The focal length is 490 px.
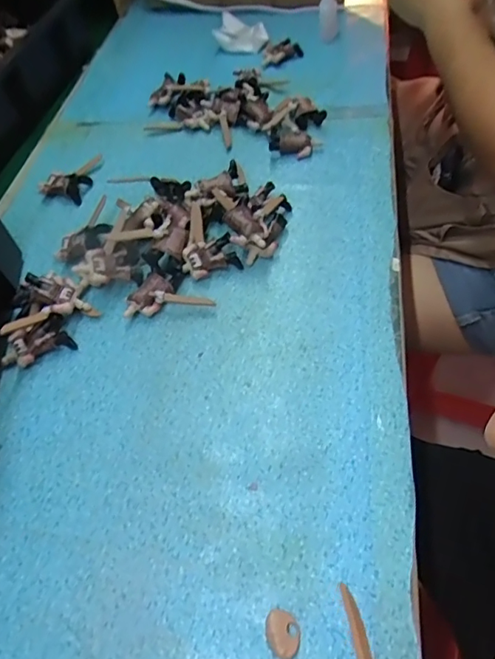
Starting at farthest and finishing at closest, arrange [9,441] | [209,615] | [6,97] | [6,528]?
[6,97] → [9,441] → [6,528] → [209,615]

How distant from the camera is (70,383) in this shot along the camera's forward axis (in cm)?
41.0

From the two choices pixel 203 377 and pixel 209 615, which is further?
pixel 203 377

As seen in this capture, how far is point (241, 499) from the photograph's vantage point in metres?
0.341

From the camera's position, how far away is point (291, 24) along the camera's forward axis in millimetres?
643

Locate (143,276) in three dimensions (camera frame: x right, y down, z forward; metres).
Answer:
(-0.095, -0.049, 0.453)

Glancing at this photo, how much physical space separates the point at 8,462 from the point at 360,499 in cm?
25.9

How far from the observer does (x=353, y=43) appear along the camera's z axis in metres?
0.658

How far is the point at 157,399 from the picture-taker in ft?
1.294

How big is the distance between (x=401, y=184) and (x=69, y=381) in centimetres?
58.7

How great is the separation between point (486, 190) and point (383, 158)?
0.179 metres

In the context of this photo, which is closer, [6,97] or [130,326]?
[130,326]

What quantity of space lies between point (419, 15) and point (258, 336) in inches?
16.63

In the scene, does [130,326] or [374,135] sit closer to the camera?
[130,326]

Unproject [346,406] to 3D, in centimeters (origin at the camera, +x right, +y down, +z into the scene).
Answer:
(7.6, 5.9, 37.4)

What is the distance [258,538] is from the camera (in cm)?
32.6

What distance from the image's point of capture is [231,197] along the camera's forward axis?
483 millimetres

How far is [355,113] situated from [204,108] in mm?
184

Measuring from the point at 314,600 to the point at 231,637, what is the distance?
5.3 cm

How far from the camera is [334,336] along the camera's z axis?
409 millimetres

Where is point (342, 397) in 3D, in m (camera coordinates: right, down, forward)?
(0.074, 0.052, 0.379)

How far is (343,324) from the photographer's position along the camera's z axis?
41.5 cm

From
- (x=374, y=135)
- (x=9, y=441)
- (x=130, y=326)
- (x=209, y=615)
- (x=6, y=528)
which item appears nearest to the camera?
(x=209, y=615)
